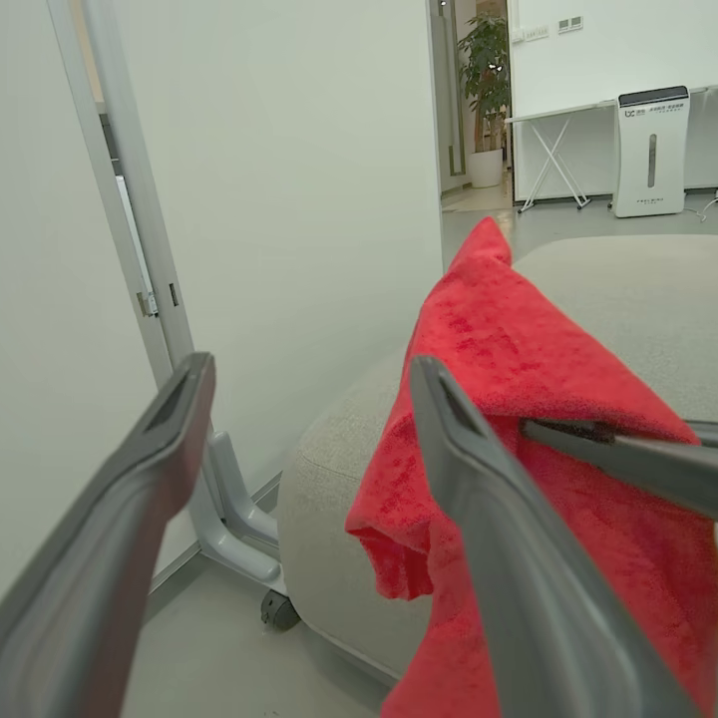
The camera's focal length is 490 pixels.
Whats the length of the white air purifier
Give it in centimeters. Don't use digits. sixty-three centimetres
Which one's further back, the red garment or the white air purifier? the white air purifier
